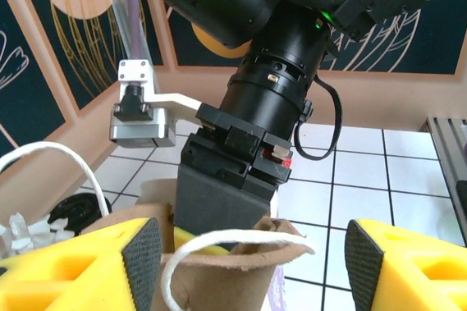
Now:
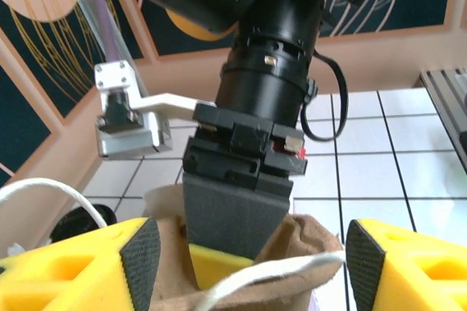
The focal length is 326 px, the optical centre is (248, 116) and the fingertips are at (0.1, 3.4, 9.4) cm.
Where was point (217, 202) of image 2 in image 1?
[205, 193]
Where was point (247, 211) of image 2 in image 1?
[230, 206]
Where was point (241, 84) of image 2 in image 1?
[244, 95]
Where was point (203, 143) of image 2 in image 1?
[202, 140]
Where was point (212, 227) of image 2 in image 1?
[197, 215]
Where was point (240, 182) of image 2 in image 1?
[229, 180]
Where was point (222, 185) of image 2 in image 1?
[212, 179]
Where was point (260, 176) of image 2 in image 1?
[247, 178]
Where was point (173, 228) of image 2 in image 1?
[163, 213]
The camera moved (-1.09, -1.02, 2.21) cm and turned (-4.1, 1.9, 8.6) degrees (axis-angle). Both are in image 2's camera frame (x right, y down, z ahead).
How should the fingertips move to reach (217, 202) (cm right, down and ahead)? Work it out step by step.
Match in image 1: (205, 193)
Lens distortion: small
Corrected for the turn = (205, 193) rotated by (4.1, -1.9, -8.6) degrees = (205, 175)
Parallax in y = 175 − 202 = -27 px
Pixels from centre = 175 − 116 = 59 px
Depth = (focal length × move down − pixels from centre × move ahead) ÷ parallax = (326 × (-1.02) − 59 × 2.21) ÷ (-27) = (-332.52 − 130.39) ÷ (-27) = -462.91 ÷ (-27) = 17.1 cm
Right of the camera = (x − centre x) × depth ÷ focal length = (217 − 248) × 17.1 ÷ 326 = -1.6 cm
Down from the camera = (y − centre y) × depth ÷ focal length = (202 − 116) × 17.1 ÷ 326 = 4.5 cm
From the fingertips = (right, down, depth) − fingertips = (-1.6, 4.5, 17.1) − (0.1, 3.4, 9.4) = (-1.7, 1.1, 7.7) cm
Between the fingers? no
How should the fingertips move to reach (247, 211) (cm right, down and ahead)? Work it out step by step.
Match in image 1: (230, 206)
Lens distortion: small
Corrected for the turn = (230, 206) rotated by (4.1, -1.9, -8.6) degrees = (231, 184)
Parallax in y = 184 − 211 = -27 px
Pixels from centre = 184 − 116 = 68 px
Depth = (focal length × move down − pixels from centre × move ahead) ÷ parallax = (326 × (-1.02) − 68 × 2.21) ÷ (-27) = (-332.52 − 150.28) ÷ (-27) = -482.8 ÷ (-27) = 17.9 cm
Right of the camera = (x − centre x) × depth ÷ focal length = (247 − 248) × 17.9 ÷ 326 = -0.1 cm
Down from the camera = (y − centre y) × depth ÷ focal length = (211 − 116) × 17.9 ÷ 326 = 5.2 cm
From the fingertips = (right, down, depth) − fingertips = (-0.1, 5.2, 17.9) − (0.1, 3.4, 9.4) = (-0.2, 1.8, 8.5) cm
Between the fingers? no
